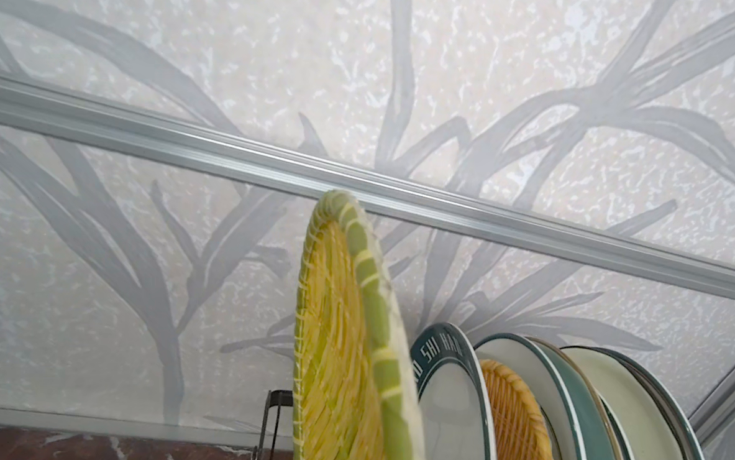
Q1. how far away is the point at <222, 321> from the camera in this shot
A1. approx. 53.3 cm

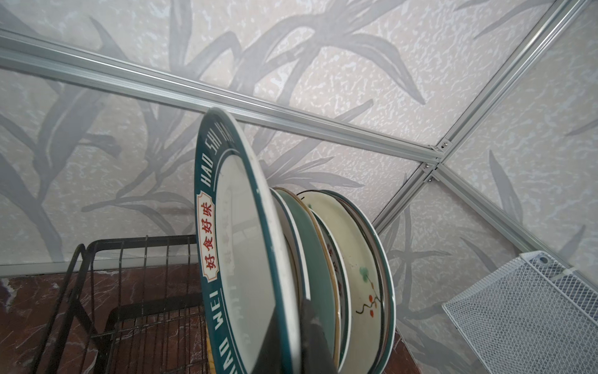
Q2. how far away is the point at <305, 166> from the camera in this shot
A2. approx. 48.1 cm

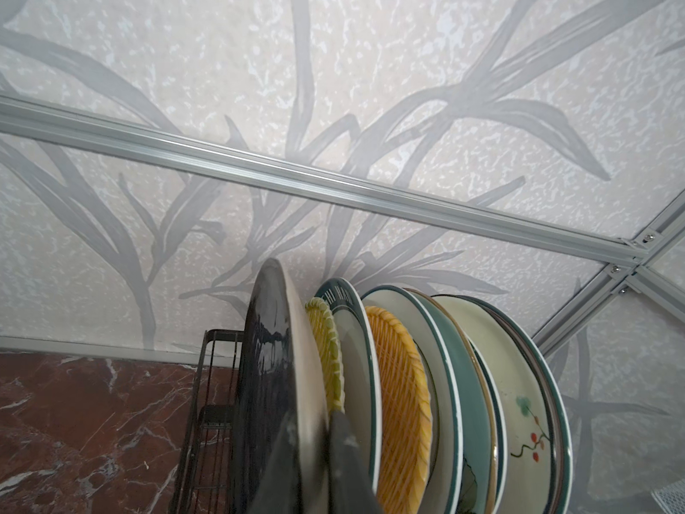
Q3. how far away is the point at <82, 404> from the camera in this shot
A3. approx. 41.9 cm

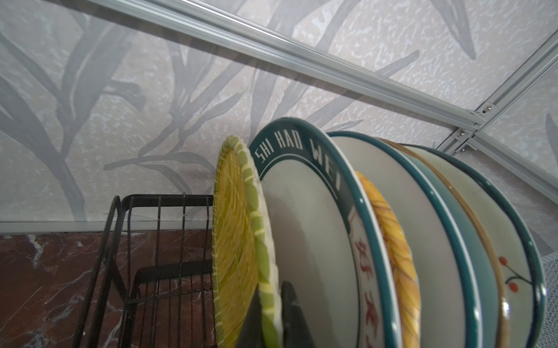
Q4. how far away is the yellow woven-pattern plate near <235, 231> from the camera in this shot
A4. approx. 17.4 cm

